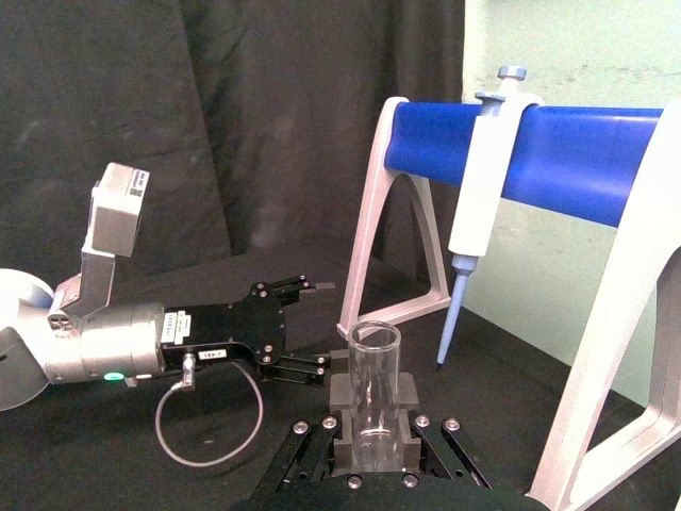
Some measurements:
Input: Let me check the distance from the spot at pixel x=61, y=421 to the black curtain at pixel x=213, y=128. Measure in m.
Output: 0.467
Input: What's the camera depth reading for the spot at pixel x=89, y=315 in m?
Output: 0.308
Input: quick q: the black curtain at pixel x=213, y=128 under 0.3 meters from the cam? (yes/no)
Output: No
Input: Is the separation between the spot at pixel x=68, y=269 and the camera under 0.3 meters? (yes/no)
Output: No
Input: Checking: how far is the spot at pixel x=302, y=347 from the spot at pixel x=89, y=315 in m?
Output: 0.254
